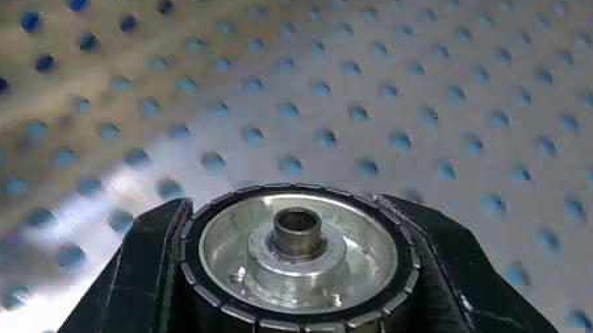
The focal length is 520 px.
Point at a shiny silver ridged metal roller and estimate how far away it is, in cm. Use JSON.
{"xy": [301, 274], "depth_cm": 7.2}
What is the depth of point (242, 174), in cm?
15.0
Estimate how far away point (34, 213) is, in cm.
13.9
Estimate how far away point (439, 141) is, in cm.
16.0
